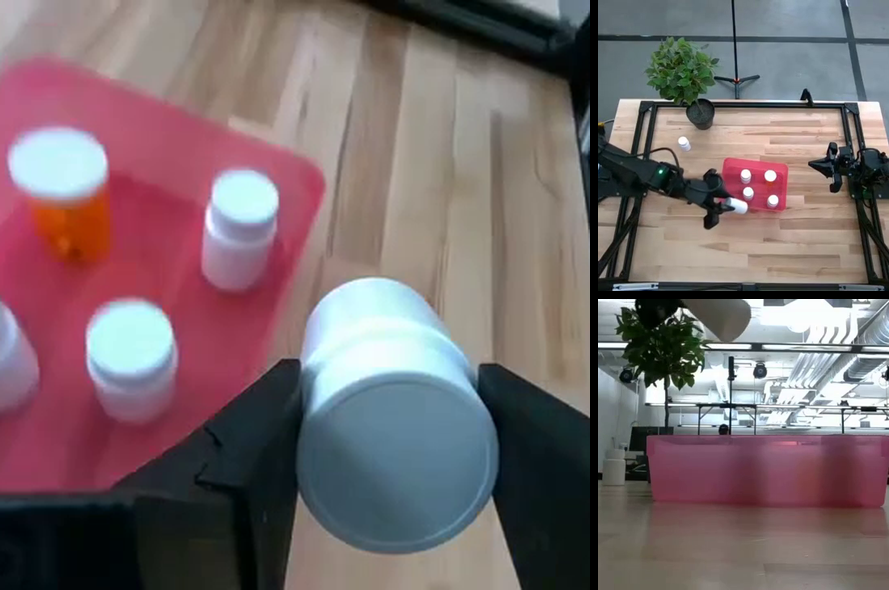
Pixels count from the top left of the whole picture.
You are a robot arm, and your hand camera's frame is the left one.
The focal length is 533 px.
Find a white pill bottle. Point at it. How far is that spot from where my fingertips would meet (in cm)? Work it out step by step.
Where the fingertips would meet: at (399, 393), depth ≈ 11.0 cm
White pill bottle: at (387, 412), depth ≈ 9.3 cm
Ahead = object depth − fingertip depth = 9.3 − 11.0 = -1.7 cm
Right of the fingertips ≈ -0.4 cm
Down from the fingertips ≈ 0.0 cm
Straight-line distance = √(ahead² + right² + down²) = √((-1.7)² + (-0.4)² + 0.0²) = 1.7 cm
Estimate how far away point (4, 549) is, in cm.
3.6
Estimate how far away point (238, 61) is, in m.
0.432
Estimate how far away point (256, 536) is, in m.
0.070
